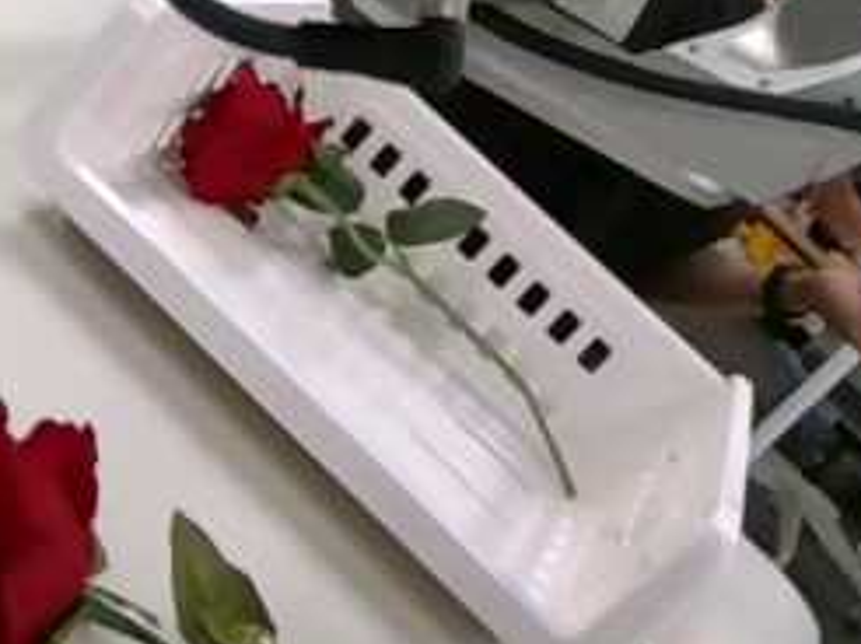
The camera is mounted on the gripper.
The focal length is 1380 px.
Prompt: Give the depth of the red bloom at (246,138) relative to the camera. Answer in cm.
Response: 76.1 cm.

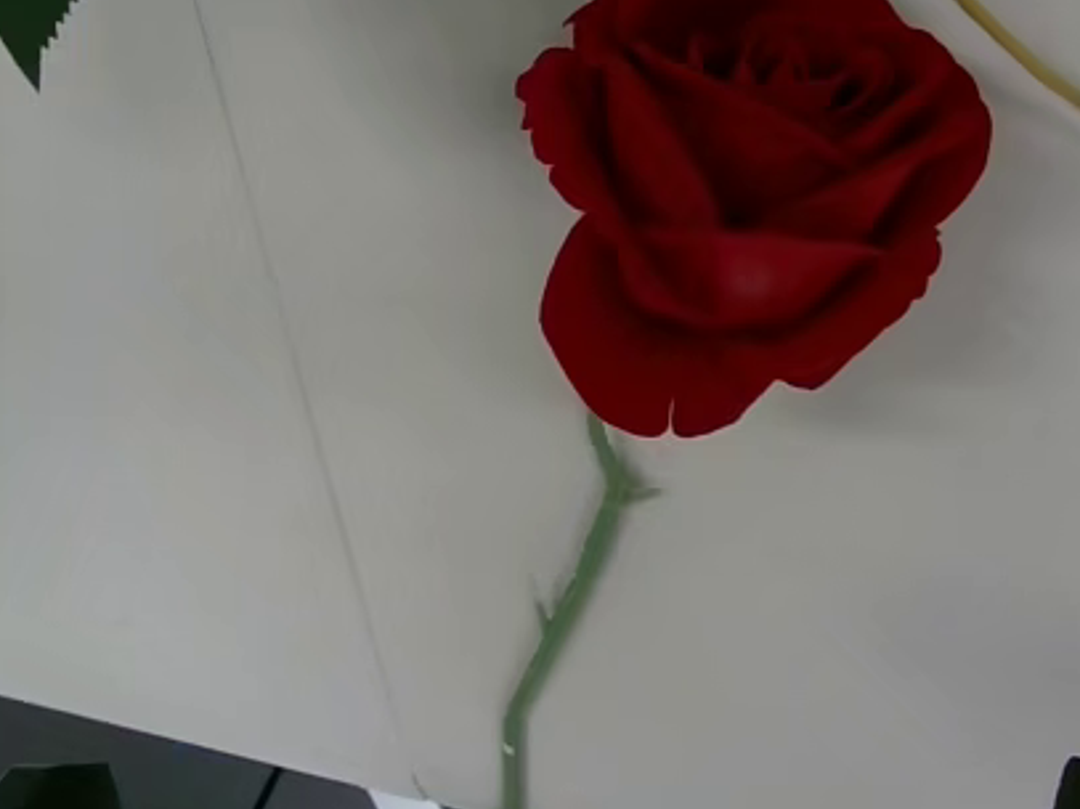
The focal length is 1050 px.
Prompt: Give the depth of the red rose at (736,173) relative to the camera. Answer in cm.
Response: 16.9 cm.

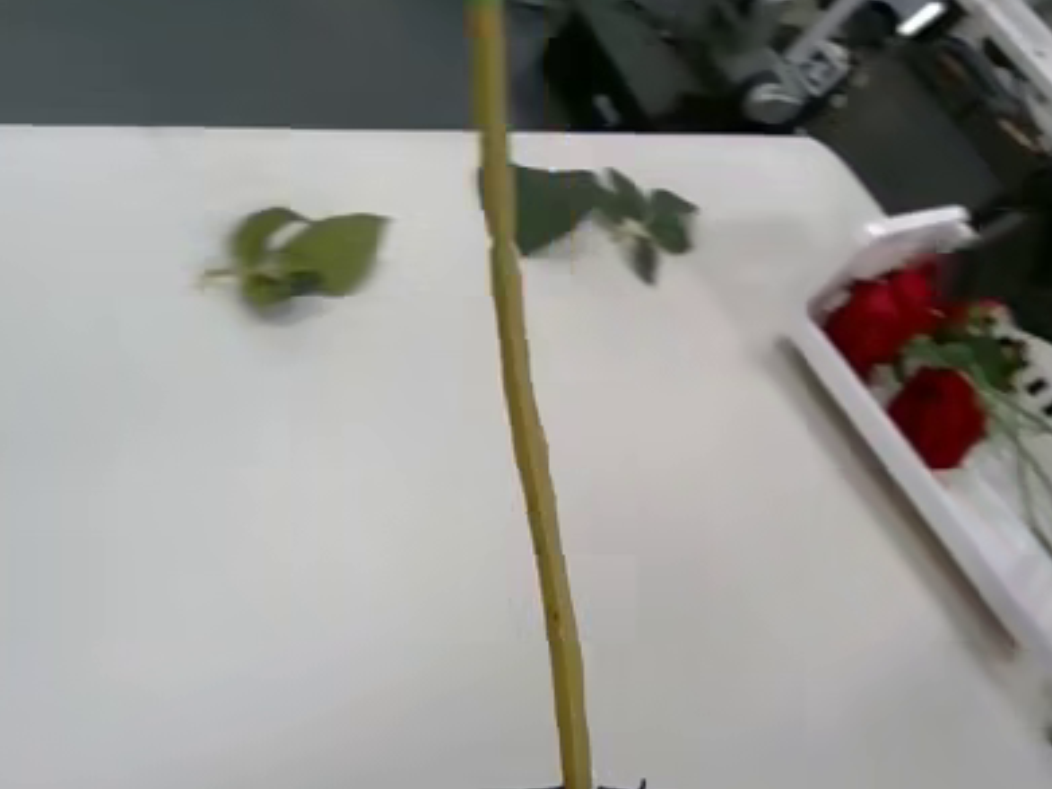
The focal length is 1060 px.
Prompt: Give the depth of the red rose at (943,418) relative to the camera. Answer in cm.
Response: 82.8 cm.

